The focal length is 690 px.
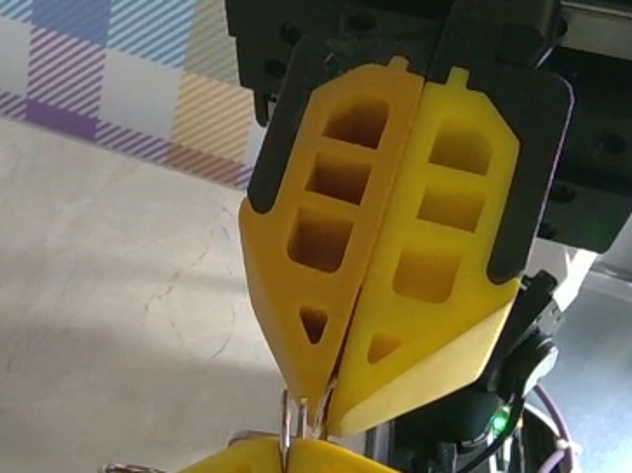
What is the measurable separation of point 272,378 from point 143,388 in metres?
0.096

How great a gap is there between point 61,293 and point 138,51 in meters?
0.327

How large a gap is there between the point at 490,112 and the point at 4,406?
15.66 inches

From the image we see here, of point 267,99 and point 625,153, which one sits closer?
point 625,153

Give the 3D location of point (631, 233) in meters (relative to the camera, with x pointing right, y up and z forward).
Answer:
(0.339, 0.003, 0.753)

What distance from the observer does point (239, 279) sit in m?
0.591

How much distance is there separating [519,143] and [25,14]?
0.738 m

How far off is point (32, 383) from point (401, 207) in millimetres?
393

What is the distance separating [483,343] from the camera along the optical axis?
12.0cm

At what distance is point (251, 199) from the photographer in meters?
0.122

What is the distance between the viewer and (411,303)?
0.115 meters

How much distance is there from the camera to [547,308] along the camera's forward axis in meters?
0.408

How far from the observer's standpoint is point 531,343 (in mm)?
417

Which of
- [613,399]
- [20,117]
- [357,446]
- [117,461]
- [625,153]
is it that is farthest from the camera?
[20,117]

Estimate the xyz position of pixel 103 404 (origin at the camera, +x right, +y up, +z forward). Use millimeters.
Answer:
(-140, -111, 445)

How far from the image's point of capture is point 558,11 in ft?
0.432

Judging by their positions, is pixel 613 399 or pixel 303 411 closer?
pixel 303 411

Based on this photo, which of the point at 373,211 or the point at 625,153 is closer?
the point at 373,211

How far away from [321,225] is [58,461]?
348 mm

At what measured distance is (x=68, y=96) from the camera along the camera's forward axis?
770mm

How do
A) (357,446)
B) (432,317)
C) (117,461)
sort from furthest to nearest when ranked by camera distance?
(357,446)
(117,461)
(432,317)

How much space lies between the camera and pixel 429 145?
0.402 ft

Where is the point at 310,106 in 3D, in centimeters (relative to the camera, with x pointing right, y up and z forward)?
(-0.1, 2.4, 12.6)
